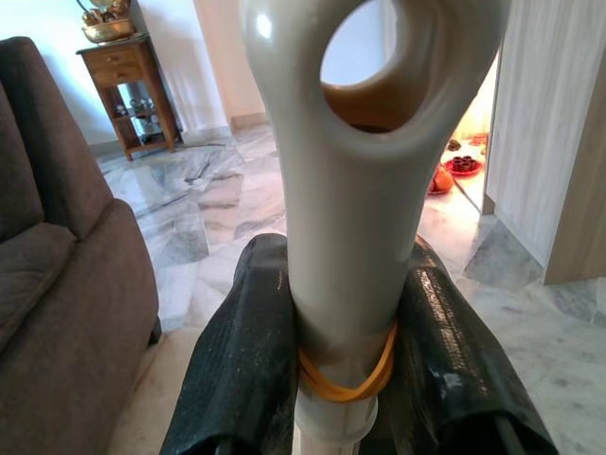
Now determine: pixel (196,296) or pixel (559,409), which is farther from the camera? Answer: Pixel (196,296).
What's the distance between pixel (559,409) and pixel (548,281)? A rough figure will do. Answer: 39 centimeters.
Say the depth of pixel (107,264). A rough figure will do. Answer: 85 centimeters.
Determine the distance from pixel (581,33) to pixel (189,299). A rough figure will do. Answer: 127 centimeters.
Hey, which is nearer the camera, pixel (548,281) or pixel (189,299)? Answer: Pixel (548,281).
